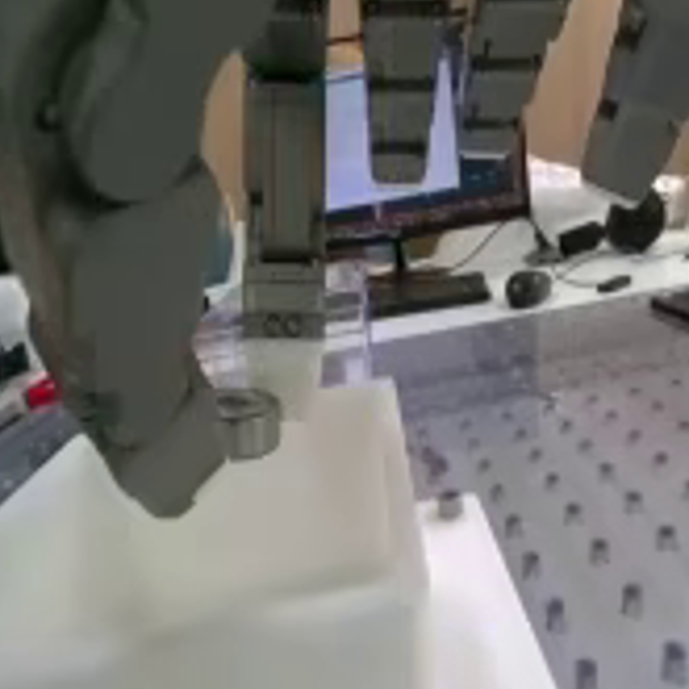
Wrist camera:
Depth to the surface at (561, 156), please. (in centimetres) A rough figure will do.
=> 256
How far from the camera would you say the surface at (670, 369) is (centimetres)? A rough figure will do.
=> 34
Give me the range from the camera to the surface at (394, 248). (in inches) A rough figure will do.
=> 47
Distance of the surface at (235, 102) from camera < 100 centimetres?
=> No
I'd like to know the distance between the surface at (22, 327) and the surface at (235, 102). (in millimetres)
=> 1865
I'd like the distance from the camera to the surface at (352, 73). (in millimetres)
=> 1133
